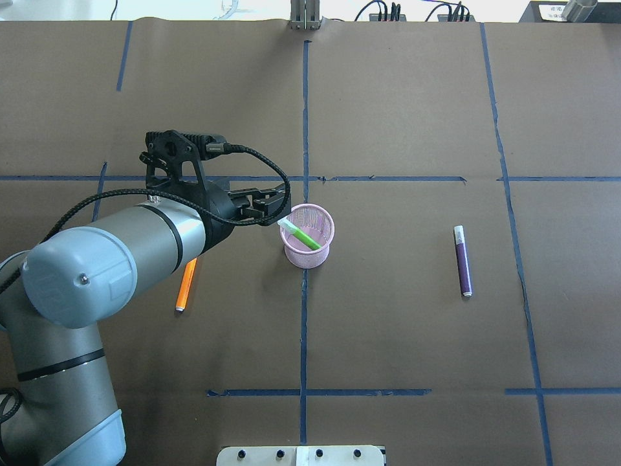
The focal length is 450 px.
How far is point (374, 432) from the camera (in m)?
0.735
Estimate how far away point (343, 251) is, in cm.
84.7
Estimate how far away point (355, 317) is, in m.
0.799
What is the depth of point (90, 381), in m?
0.416
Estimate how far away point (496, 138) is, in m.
0.936
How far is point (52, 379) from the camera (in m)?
0.401
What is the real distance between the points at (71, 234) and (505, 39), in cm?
101.5
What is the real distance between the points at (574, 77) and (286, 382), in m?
0.881
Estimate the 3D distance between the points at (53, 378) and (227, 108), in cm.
67.9
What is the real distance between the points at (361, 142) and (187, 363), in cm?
53.7
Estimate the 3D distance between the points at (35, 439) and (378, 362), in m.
0.517
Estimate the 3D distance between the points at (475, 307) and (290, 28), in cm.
71.9
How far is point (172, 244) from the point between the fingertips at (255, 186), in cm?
23.0
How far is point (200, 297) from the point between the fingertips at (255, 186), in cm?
28.7
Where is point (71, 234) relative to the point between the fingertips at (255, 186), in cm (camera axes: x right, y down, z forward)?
-10.8, 6.5, -27.3
